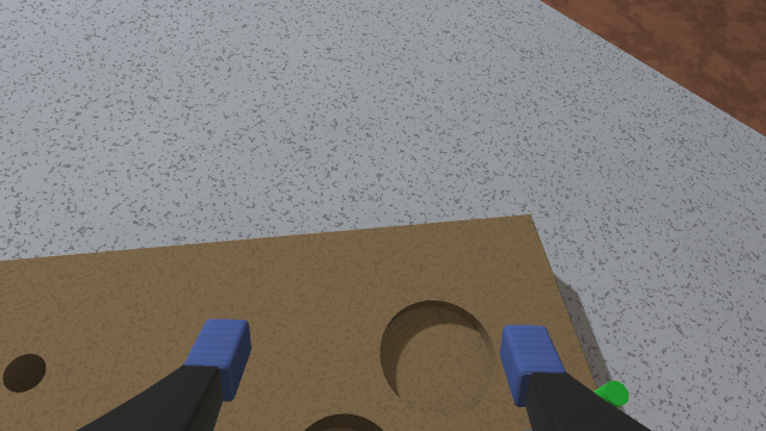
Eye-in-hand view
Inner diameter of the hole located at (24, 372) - 1.1 cm
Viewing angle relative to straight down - 34 deg
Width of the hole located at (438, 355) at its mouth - 3.9 cm
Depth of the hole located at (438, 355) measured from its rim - 0.6 cm
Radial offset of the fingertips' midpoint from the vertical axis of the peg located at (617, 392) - 6.8 cm
